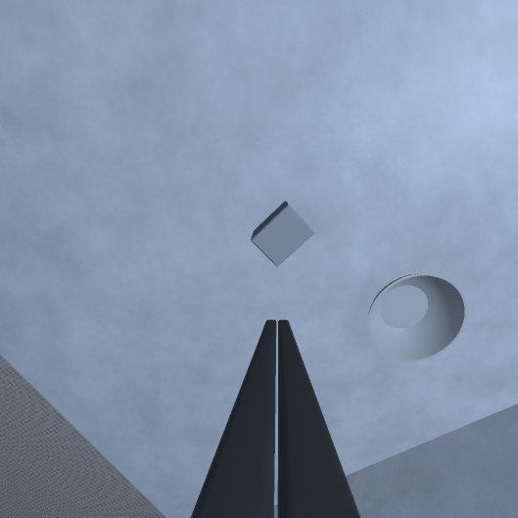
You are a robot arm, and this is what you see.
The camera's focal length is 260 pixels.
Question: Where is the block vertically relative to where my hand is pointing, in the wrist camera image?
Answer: 0.027 meters up

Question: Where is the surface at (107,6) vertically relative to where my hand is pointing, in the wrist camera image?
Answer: 0.219 meters up

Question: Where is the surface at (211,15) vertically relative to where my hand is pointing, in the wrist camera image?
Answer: 0.213 meters up

